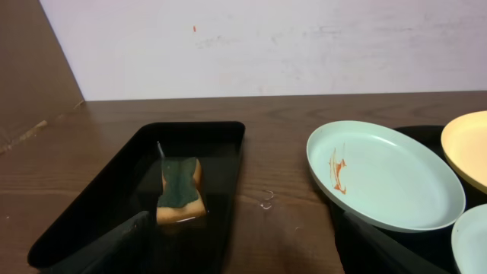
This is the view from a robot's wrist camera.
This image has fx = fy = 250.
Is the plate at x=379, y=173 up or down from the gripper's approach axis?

Down

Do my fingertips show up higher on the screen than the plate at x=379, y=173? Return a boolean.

False

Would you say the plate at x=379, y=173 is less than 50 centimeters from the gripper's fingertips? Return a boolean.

True

